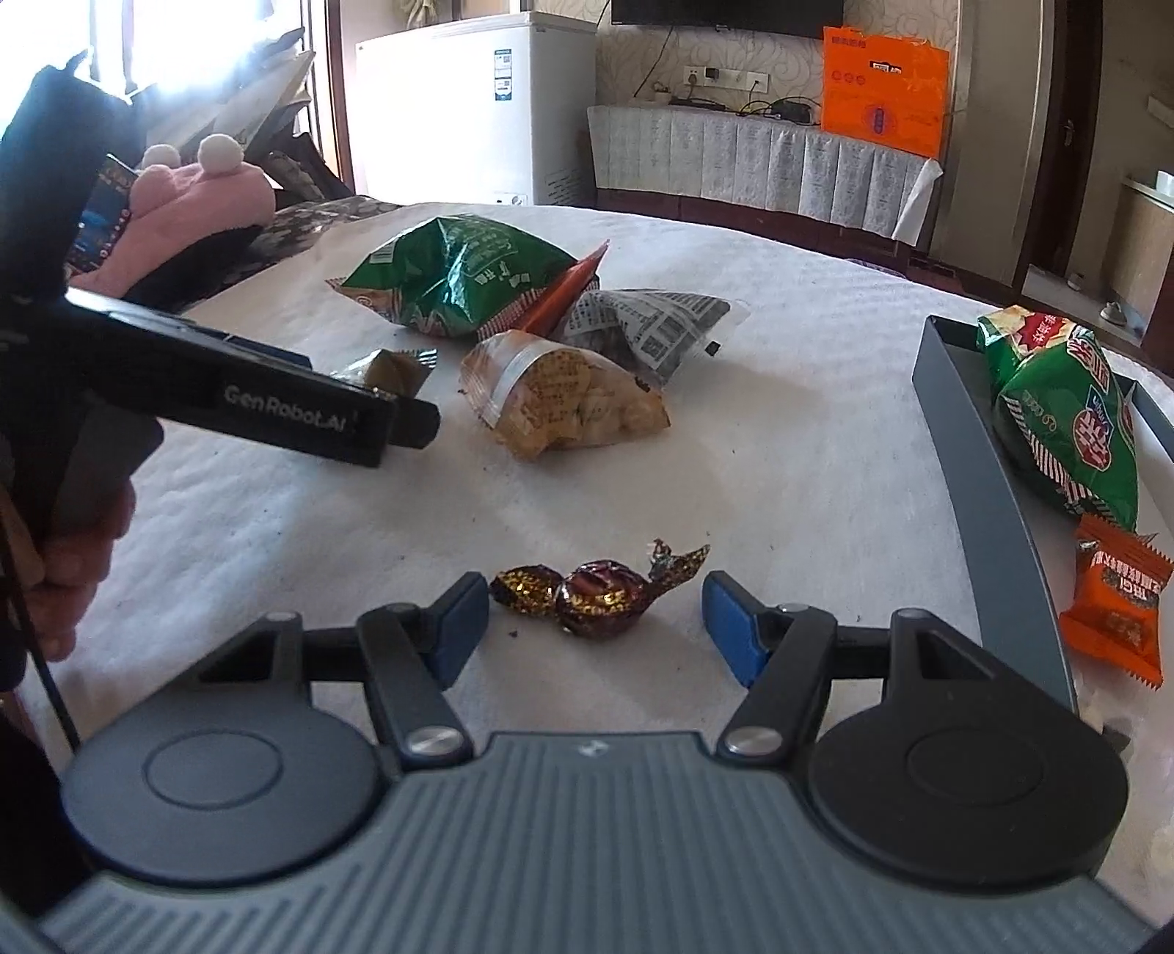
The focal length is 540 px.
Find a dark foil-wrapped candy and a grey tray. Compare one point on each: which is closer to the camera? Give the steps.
Dark foil-wrapped candy: pixel (596, 601), depth ≈ 15.3 cm
Grey tray: pixel (1012, 597), depth ≈ 13.1 cm
Compare the depths: 13.1 < 15.3
Closer to the camera: grey tray
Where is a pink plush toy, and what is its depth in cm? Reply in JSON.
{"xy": [181, 207], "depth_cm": 39.5}
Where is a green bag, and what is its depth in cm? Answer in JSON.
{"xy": [458, 276], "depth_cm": 27.1}
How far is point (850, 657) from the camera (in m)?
0.082
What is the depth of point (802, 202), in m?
1.601
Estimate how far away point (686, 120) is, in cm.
159.1
